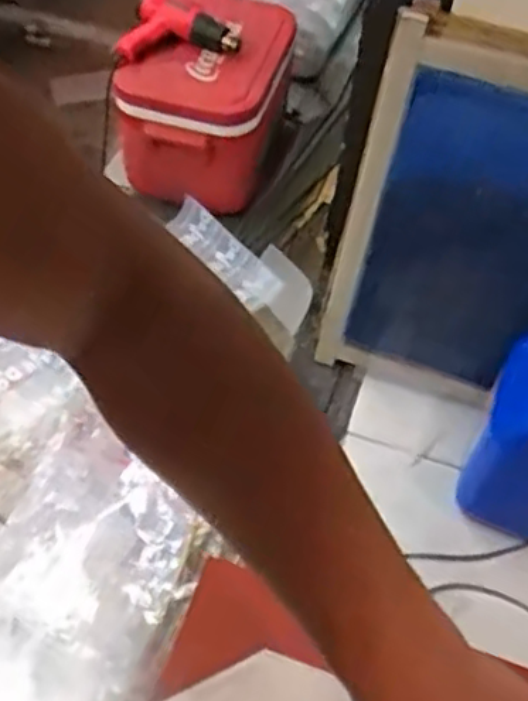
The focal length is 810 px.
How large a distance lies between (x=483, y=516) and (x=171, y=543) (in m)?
0.556

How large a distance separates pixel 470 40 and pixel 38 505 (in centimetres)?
106.2

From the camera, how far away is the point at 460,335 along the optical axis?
1524 millimetres

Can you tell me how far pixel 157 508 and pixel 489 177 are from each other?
2.593ft

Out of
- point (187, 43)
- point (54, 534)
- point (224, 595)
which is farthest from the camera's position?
point (187, 43)

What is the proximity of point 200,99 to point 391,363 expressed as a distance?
0.689 m

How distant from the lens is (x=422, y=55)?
3.987 feet

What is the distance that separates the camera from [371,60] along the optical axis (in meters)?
1.309

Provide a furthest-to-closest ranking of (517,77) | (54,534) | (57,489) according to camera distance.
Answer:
(57,489) → (54,534) → (517,77)

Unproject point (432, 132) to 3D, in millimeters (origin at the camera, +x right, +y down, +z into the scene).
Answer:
(272, -354, 1301)

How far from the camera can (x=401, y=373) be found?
1.585 meters

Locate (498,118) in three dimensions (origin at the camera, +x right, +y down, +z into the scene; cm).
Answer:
(36.1, -35.8, 123.6)

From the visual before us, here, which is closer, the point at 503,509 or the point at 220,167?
the point at 503,509

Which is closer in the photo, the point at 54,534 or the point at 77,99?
the point at 54,534

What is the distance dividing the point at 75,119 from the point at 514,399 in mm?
1294

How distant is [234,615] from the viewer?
50.8 cm

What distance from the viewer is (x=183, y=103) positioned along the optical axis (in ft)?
5.618

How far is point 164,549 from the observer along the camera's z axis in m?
1.403

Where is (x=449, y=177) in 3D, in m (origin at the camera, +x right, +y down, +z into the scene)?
(0.310, -0.291, 1.351)

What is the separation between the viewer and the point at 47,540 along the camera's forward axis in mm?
1316

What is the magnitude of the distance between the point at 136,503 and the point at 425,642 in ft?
3.622

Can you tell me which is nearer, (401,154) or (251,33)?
(401,154)

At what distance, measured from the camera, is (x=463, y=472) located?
4.979 ft
